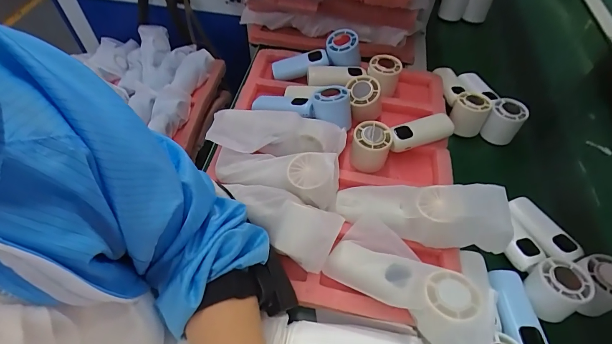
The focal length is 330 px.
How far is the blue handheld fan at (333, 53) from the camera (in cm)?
57.6
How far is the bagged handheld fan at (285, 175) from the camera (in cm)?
41.9
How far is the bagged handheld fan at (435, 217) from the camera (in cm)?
40.0
